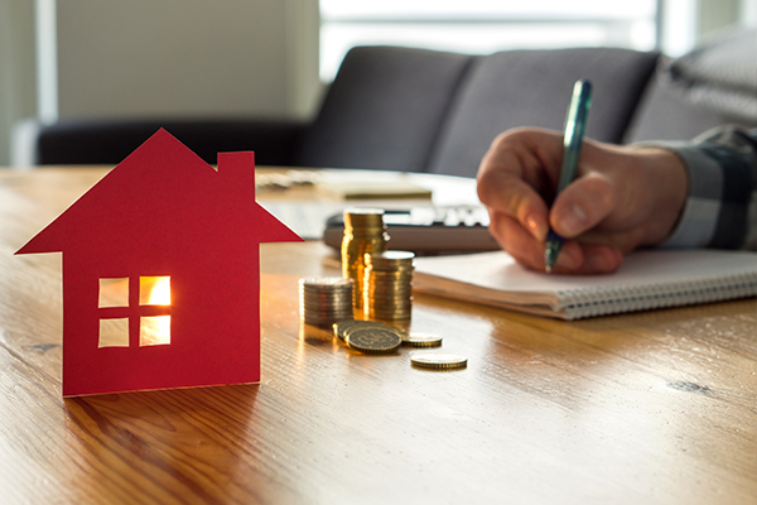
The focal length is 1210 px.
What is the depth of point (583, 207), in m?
0.73
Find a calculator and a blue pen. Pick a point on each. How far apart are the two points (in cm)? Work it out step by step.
Calculator: at (428, 230), depth ≈ 82.6 cm
Blue pen: at (569, 158), depth ≈ 77.3 cm
Difference in the image plane ≈ 9.9 cm
Depth difference = 82.6 - 77.3 = 5.3 cm
Total distance = √(difference in the image plane² + depth difference²) = √(9.9² + 5.3²) = 11.2 cm
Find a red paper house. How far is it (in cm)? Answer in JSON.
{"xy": [163, 272], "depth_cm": 54.9}
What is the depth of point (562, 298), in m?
0.67
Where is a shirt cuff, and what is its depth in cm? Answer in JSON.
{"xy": [698, 200], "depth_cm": 85.5}
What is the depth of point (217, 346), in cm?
55.4
